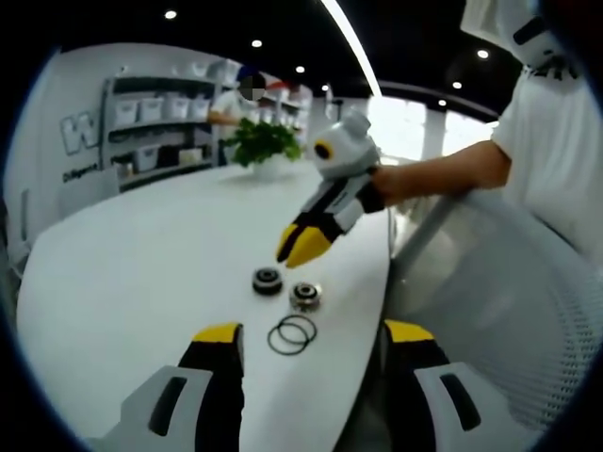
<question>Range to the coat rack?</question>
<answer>There isn't a coat rack in this view.</answer>
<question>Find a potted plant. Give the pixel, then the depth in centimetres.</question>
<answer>(264,143), 80.5 cm</answer>
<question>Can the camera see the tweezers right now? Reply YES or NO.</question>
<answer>NO.</answer>
